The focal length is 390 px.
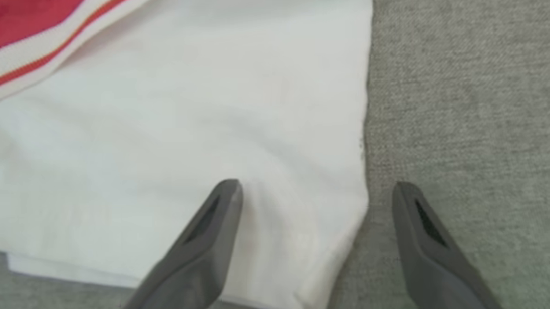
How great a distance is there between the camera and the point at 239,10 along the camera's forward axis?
121 mm

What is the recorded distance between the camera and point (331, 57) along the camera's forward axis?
0.114 m

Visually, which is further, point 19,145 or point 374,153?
point 19,145

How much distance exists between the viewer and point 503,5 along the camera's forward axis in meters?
0.103

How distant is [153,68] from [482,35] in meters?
0.100

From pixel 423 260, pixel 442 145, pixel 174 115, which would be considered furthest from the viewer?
pixel 174 115

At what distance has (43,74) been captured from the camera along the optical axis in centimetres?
13.4

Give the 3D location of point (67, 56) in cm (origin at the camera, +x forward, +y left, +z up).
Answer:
(13.2, 6.7, 3.2)

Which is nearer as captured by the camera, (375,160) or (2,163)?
(375,160)

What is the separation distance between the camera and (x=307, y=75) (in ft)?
0.375

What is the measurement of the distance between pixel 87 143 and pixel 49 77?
0.100ft

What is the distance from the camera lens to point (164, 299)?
0.073 metres

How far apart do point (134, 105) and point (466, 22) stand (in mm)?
103

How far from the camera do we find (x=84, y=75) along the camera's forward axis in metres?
0.132

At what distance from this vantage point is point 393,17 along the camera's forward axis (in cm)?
11.3

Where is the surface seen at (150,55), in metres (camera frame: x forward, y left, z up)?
(0.128, 0.040, 0.032)

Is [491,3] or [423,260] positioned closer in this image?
[423,260]

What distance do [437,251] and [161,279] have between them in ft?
0.174

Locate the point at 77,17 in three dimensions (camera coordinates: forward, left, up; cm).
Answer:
(13.1, 6.4, 4.5)

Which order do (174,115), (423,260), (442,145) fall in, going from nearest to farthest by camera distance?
(423,260) → (442,145) → (174,115)

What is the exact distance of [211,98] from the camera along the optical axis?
0.119m

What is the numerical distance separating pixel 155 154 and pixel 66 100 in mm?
38

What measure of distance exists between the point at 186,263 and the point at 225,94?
55 mm
